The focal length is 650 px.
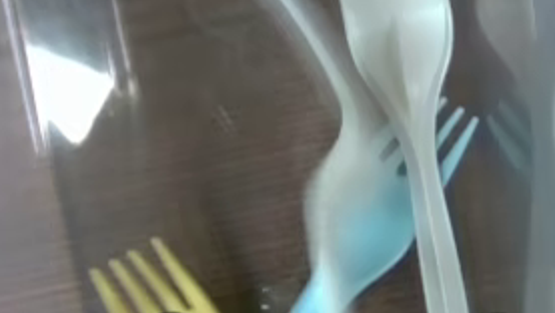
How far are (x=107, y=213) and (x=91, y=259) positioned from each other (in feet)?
0.045

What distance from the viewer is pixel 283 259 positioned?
182mm

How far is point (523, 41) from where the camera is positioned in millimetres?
164

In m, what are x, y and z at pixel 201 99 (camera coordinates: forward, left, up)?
(0.174, 0.020, 0.015)

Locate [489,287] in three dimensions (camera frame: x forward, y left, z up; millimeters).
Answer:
(182, -60, -37)

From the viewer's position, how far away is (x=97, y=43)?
0.172 m

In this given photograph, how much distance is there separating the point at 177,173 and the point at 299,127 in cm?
3.5

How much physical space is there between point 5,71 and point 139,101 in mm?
35

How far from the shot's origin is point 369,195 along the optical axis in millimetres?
176

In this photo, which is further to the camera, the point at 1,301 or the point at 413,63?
the point at 1,301

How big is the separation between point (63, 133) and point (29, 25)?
0.029 meters

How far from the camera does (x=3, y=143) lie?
178 millimetres

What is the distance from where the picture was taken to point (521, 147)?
171 mm

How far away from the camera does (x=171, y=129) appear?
176 mm

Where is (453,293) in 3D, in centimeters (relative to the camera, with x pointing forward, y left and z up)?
(18.3, -5.0, -3.9)

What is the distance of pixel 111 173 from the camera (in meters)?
0.179

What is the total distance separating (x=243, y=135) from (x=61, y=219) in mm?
54

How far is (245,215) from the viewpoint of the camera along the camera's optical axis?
18.0 cm
